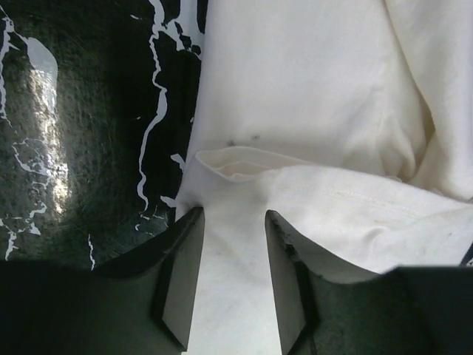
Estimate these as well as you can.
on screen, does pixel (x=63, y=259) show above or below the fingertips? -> below
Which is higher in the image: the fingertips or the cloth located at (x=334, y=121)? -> the cloth located at (x=334, y=121)
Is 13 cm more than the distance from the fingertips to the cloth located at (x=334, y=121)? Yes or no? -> yes
